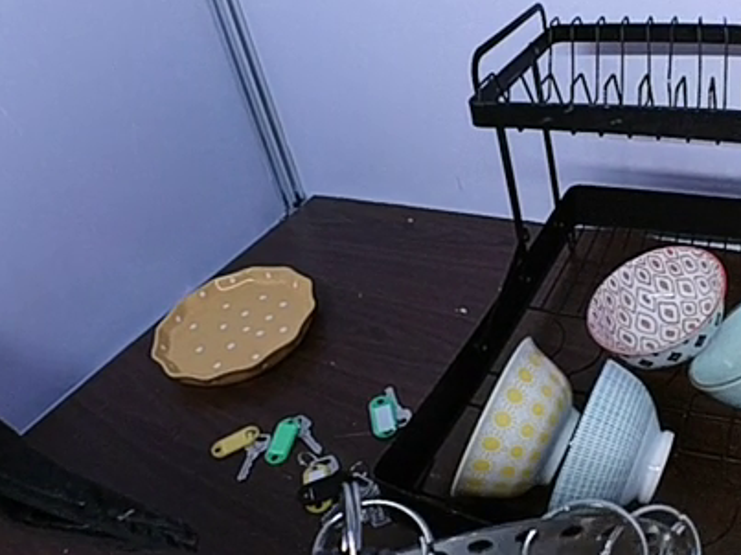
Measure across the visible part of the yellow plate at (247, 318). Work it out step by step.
Physical span ≈ 19.1 cm
Edge pixels: (166, 371), (309, 280)
Span in the image = sqrt((309 - 166)^2 + (371 - 280)^2) = 169 px
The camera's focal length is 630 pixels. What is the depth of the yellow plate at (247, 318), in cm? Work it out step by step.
Distance from the camera = focal length * physical span / span in the image = 630 * 19.1 / 169 = 71.2 cm
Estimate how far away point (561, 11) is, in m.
0.573
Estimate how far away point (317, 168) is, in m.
0.943
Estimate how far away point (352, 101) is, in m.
0.820
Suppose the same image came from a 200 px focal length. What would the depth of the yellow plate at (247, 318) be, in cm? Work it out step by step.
Distance from the camera = focal length * physical span / span in the image = 200 * 19.1 / 169 = 22.6 cm
